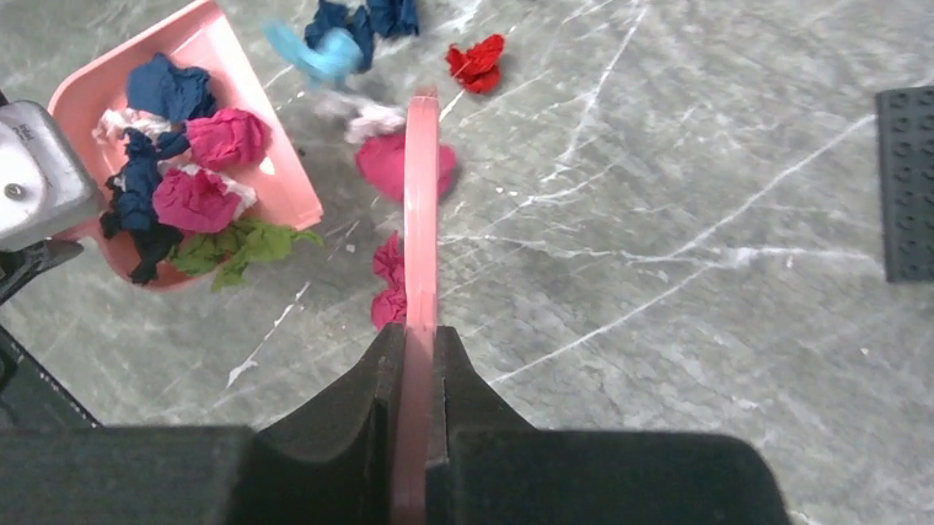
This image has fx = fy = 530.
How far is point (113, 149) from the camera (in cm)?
33.3
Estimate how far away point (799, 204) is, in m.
0.36
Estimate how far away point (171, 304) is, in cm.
43.6
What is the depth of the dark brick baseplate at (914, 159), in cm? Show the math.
True size ≈ 12.8 cm
Edge pixels: (914, 87), (914, 282)
Size in pixels = 282 - 87 = 195 px
Distance from the camera = focal length * true size / size in pixels = 530 * 12.8 / 195 = 34.8 cm
